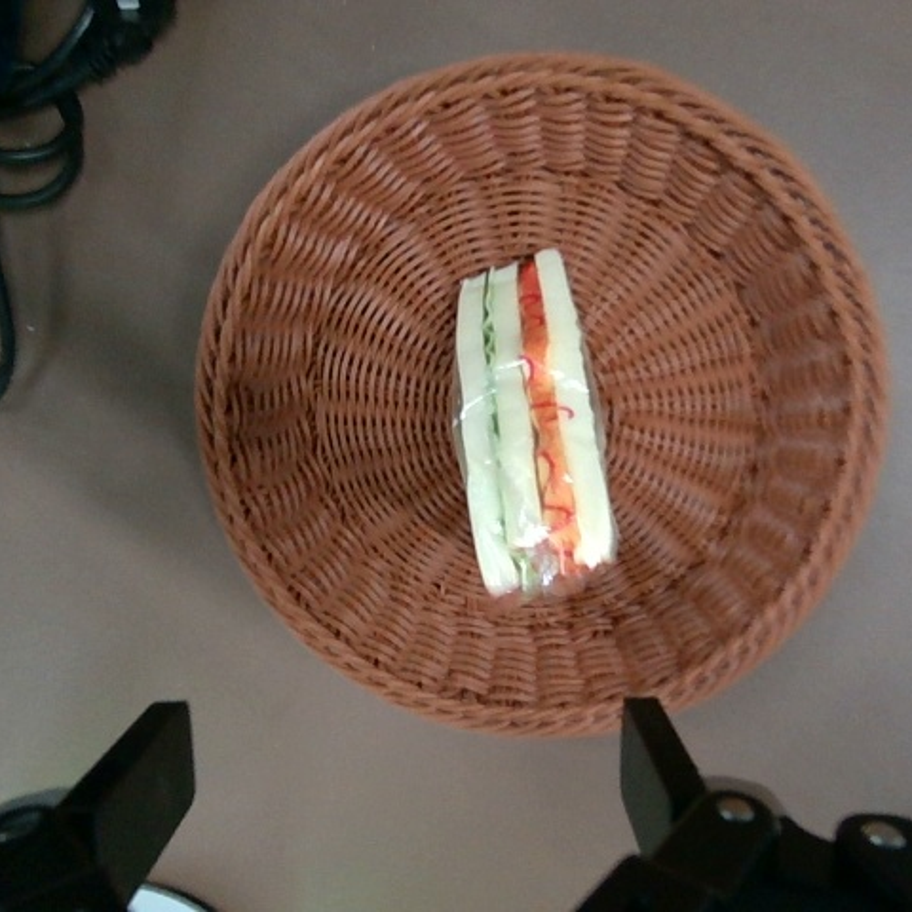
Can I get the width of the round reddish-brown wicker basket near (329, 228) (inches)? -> 11.4 inches
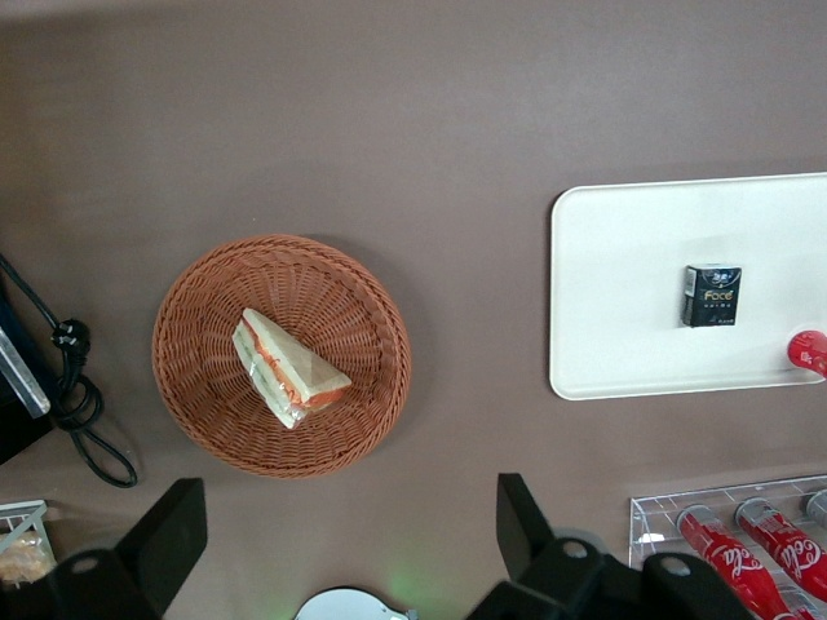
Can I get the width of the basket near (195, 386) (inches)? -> 11.4 inches
